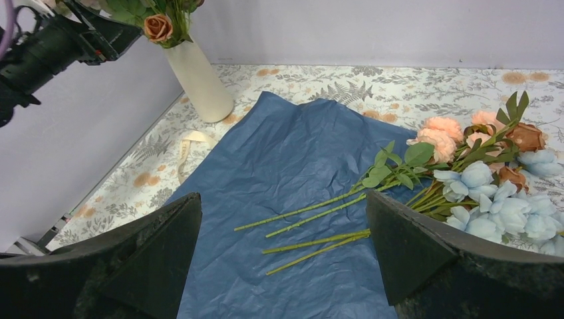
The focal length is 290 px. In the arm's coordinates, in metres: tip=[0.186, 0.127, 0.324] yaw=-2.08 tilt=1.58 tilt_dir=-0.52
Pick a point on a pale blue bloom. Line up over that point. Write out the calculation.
Pale blue bloom: pixel (465, 219)
Where the gripper would land: below the image
Error right in the image ≈ 0.167 m
Error up in the image ≈ 0.105 m
Image right, in the arm's axes = (cos(yaw), sin(yaw)) = (cos(-2.08), sin(-2.08)) = (-0.487, -0.873)
Image up, in the arm's axes = (-sin(yaw), cos(yaw)) = (0.873, -0.487)
Move = error right * image right + error up * image up = 0.167 * (-0.487, -0.873) + 0.105 * (0.873, -0.487) = (0.010, -0.197) m
Target = tip + move = (0.186, 0.127) + (0.010, -0.197) = (0.196, -0.070) m
Length of the move = sqrt(0.010^2 + (-0.197)^2) = 0.197 m
Already lined up (within 0.02 m)? 0.197 >= 0.02, so no
